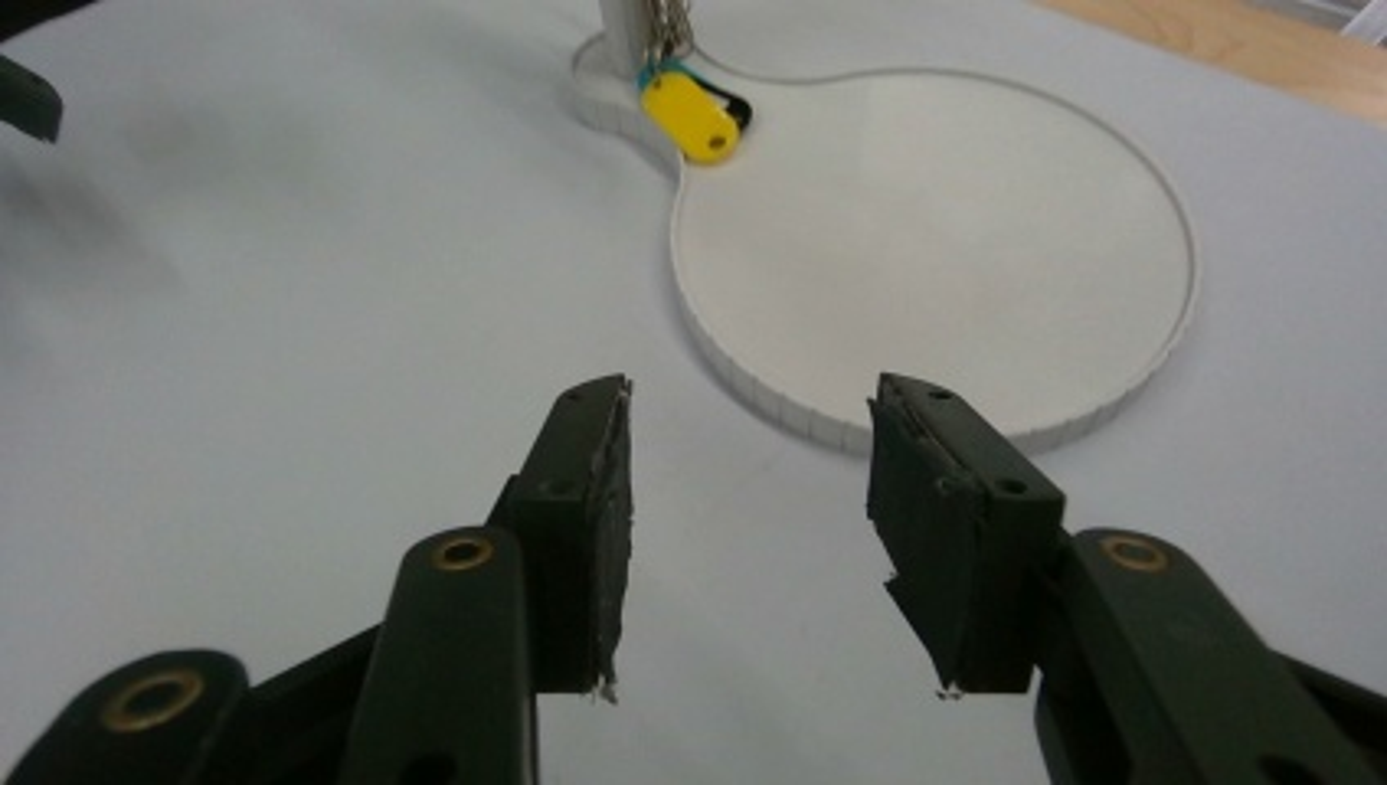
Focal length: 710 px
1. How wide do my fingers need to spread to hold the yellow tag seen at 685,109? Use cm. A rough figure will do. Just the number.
2
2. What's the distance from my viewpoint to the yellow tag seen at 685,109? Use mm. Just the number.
271
